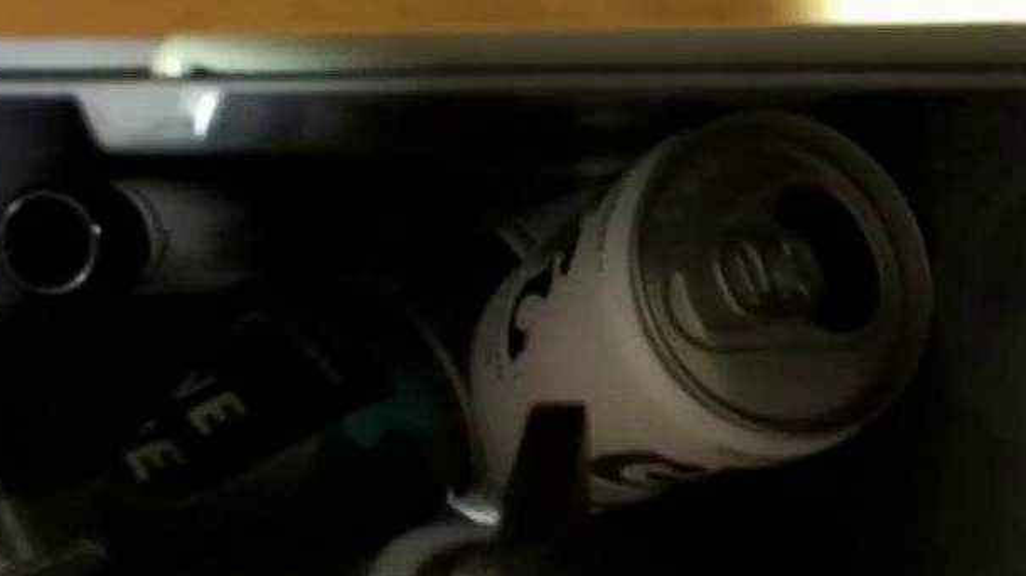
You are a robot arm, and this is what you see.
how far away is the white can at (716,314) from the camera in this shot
I'd say 7.5 in.

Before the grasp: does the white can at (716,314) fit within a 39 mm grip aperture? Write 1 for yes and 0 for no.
0

